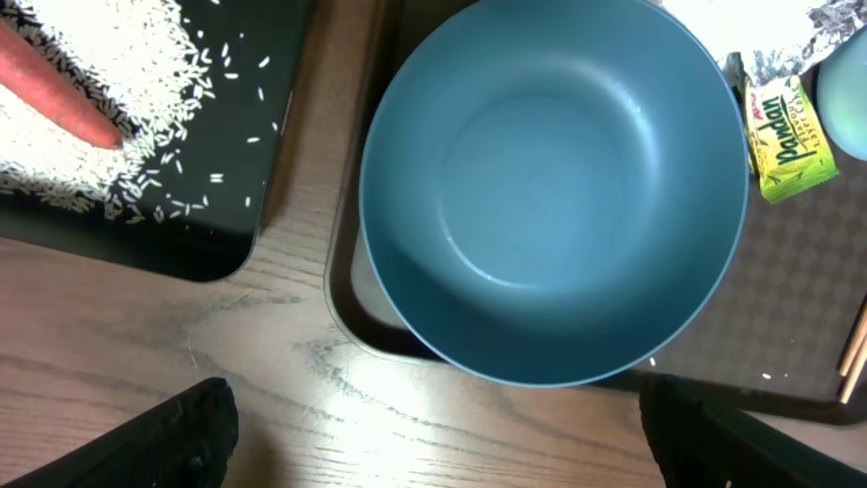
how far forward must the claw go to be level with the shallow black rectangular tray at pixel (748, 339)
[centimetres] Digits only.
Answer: 17
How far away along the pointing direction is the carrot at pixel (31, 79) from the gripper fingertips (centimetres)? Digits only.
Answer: 15
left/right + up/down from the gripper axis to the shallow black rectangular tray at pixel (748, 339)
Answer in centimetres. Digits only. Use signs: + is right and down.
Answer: [+22, +12]
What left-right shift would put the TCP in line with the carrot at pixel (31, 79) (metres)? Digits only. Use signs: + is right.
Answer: -0.19
